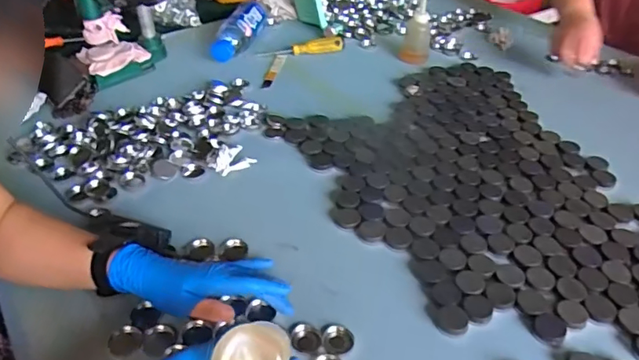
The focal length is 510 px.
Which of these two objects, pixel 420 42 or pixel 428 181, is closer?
pixel 428 181

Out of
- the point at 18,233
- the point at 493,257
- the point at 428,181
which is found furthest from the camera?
the point at 428,181

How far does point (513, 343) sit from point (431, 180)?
0.883 ft

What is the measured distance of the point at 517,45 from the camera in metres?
1.088

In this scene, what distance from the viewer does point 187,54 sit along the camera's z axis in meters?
1.143

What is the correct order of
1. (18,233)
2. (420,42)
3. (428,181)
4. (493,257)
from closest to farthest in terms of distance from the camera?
(18,233) → (493,257) → (428,181) → (420,42)

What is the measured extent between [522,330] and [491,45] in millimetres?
726

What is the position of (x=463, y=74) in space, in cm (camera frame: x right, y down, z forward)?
(28.3, -20.7, 99.2)

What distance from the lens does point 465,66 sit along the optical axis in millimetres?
1018

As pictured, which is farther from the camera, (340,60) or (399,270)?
(340,60)

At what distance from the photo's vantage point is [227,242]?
64.7 cm

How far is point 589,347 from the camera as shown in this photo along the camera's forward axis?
0.535 metres

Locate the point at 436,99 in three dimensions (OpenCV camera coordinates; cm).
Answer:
(21.2, -14.7, 92.0)

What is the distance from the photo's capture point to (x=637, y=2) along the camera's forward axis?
1017mm

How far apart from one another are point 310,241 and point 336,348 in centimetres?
15.7

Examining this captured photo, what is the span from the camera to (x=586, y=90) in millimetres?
970

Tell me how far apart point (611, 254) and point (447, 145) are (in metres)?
0.280

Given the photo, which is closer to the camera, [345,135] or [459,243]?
[459,243]

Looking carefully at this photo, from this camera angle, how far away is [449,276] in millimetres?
603

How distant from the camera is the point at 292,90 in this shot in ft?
3.148

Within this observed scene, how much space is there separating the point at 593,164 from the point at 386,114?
0.335 meters

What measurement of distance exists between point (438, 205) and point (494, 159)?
5.74 inches

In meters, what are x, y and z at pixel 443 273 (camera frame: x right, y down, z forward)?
(0.149, 0.112, 0.606)
